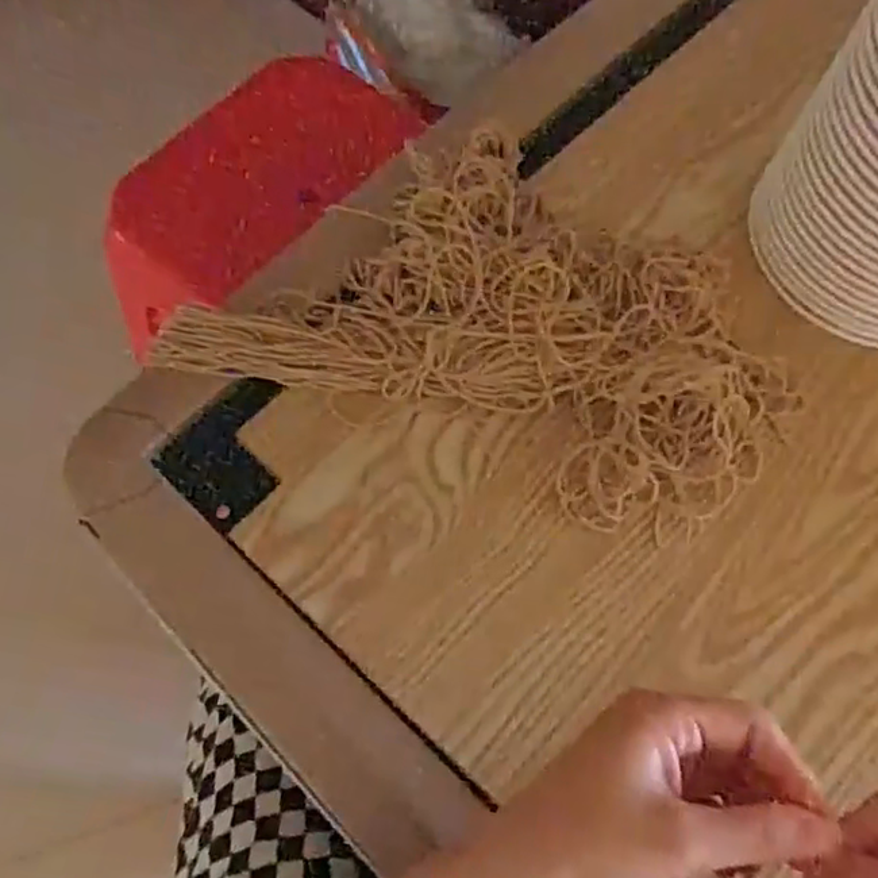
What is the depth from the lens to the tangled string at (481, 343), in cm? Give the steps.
Edges: (179, 309), (717, 508)
Actual size across the line of sight ≈ 33.8 cm
Apparent size = √((717 - 179)² + (508 - 309)²) = 574 px
Focal length ≈ 830 px
Depth = focal length × actual size / apparent size = 830 × 33.8 / 574 = 48.9 cm
